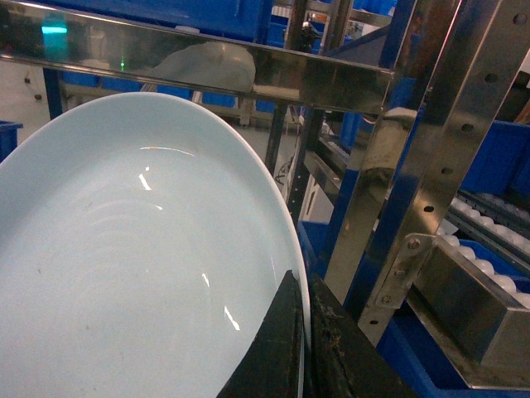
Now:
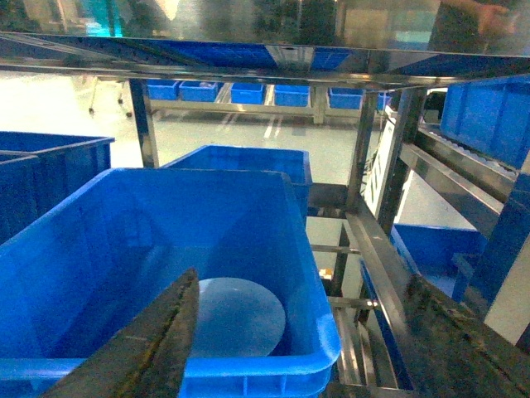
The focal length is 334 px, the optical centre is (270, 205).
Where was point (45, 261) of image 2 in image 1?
out of view
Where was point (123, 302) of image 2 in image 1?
hidden
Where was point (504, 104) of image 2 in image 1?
hidden
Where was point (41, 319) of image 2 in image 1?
out of view
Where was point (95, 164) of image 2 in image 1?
[0, 150]
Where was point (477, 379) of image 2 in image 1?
on the gripper
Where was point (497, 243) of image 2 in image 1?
[334, 226]
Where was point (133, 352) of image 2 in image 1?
on the gripper
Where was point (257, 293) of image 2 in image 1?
hidden
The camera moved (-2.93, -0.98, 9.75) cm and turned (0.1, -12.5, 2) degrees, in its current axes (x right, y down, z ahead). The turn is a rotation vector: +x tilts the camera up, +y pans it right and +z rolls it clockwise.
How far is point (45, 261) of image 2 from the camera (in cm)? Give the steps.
Match in image 1: out of view, so can't triangulate
Depth by eye ≈ 39.4 cm
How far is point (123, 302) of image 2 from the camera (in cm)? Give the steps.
Match in image 1: hidden, so can't triangulate
Depth by eye ≈ 50.5 cm
